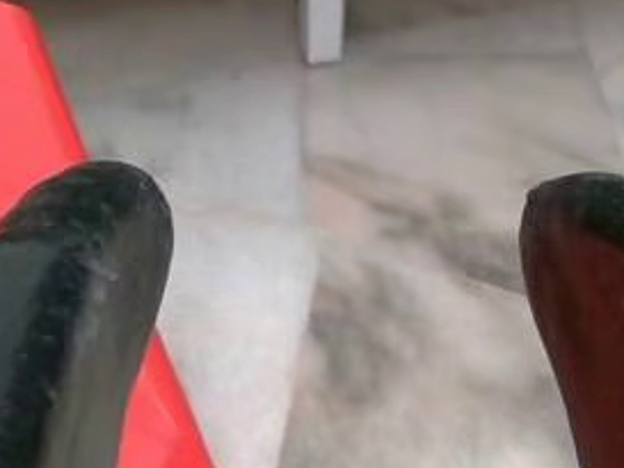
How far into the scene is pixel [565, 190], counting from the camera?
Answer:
9.3 centimetres
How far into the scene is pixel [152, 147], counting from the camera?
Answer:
89.5 centimetres
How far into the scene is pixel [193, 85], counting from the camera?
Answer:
94.3 centimetres
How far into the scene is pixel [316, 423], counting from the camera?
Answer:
72.7 centimetres
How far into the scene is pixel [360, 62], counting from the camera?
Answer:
96.5 centimetres
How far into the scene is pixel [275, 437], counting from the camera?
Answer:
72.1 centimetres
